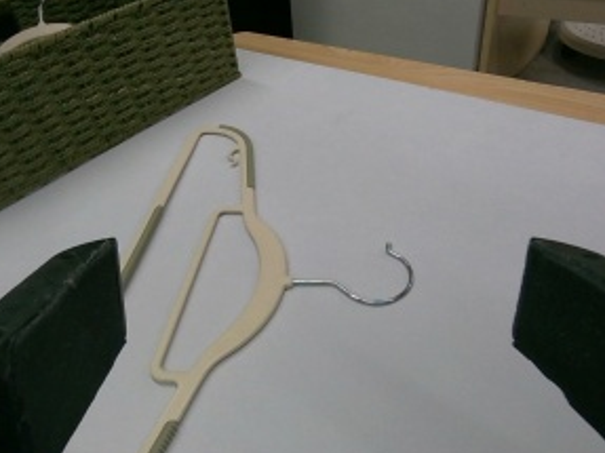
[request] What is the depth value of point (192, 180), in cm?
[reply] 40.5 centimeters
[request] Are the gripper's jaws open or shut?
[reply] Open
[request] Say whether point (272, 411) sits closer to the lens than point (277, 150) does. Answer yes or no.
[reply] yes
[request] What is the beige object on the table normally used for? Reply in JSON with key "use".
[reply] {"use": "hanging clothes"}
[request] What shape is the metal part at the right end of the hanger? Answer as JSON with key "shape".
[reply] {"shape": "hook"}
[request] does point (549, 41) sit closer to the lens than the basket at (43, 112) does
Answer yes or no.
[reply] no
